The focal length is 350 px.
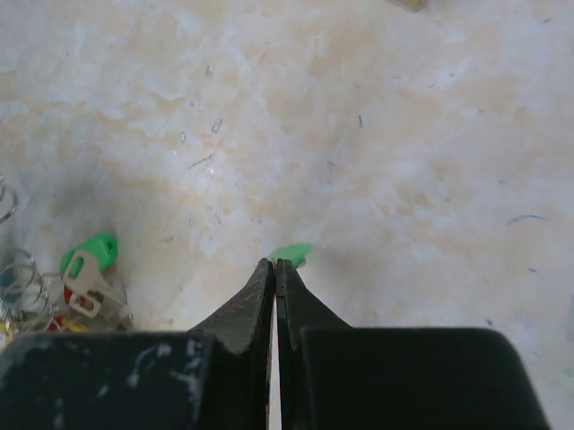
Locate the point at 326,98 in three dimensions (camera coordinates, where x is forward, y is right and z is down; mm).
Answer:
(214, 24, -73)

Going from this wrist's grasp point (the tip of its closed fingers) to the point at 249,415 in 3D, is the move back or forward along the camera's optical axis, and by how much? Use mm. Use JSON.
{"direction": "back", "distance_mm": 93}

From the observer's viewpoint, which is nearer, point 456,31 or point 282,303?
point 282,303

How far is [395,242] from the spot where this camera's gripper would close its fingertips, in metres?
0.084

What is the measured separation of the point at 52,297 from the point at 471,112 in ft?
0.992

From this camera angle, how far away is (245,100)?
0.740 feet

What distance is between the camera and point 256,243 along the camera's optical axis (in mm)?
219

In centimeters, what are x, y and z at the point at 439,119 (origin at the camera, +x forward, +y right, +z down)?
(19.8, 8.7, -5.6)

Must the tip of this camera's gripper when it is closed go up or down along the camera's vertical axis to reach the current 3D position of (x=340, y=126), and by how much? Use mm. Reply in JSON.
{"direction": "up", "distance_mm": 75}

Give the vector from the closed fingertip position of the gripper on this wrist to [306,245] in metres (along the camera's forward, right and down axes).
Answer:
(0.063, 0.015, -0.004)

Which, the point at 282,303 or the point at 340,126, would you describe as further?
the point at 340,126

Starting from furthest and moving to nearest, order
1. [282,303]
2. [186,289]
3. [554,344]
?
1. [186,289]
2. [554,344]
3. [282,303]

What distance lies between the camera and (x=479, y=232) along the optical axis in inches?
7.52

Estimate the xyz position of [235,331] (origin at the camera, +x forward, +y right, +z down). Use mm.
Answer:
(74, -11, 24)

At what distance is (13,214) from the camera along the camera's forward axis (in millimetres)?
264

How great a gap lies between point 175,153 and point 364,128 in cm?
12.4

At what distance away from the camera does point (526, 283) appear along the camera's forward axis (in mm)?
185

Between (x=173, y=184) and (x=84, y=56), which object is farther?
(x=84, y=56)

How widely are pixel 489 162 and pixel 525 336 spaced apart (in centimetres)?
9.5

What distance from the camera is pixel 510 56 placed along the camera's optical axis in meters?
0.192

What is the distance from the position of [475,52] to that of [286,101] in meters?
0.111

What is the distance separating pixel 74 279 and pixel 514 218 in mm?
259

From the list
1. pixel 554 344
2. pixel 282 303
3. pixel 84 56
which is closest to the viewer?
pixel 282 303

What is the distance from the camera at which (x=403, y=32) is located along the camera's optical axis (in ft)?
0.673

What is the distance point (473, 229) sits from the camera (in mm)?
192

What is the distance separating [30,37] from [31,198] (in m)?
0.125

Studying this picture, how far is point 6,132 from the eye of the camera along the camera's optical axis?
0.269 meters
